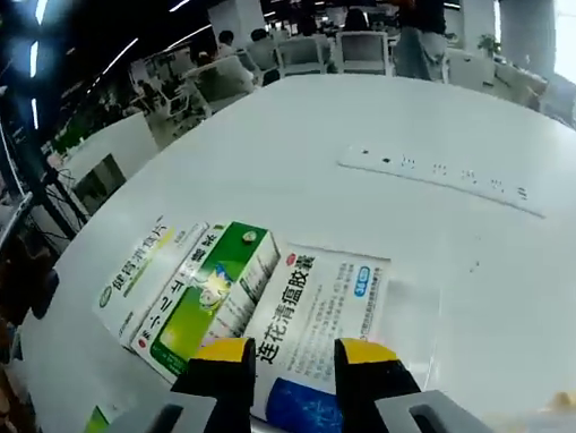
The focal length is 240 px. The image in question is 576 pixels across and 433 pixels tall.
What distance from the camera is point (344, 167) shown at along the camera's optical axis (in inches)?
11.93

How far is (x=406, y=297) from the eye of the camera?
16.0cm

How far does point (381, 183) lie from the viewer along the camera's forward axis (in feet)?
0.870

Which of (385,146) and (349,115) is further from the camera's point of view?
(349,115)

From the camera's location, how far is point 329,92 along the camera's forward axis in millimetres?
590

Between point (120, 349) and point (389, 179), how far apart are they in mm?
357

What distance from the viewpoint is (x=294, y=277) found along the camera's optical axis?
0.512ft

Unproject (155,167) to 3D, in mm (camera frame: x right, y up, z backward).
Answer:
(-295, 114, -470)

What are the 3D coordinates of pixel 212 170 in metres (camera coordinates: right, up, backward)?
(-0.124, 0.077, -0.377)

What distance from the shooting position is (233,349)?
89mm

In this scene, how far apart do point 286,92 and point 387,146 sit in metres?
0.469

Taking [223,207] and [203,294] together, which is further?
[223,207]

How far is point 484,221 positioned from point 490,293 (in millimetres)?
88

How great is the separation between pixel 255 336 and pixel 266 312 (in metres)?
0.017

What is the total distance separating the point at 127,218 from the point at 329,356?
388 millimetres

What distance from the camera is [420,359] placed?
0.123m

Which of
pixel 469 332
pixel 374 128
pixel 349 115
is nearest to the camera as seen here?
pixel 469 332

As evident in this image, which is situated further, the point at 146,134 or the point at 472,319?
the point at 146,134

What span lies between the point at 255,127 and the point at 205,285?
412 millimetres

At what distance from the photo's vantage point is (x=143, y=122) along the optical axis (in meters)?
1.545

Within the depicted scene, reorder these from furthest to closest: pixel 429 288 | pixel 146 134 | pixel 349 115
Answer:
pixel 146 134
pixel 349 115
pixel 429 288

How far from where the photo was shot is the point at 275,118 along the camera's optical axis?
19.57 inches

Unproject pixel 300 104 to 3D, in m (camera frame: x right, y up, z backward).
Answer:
(0.029, 0.272, -0.539)
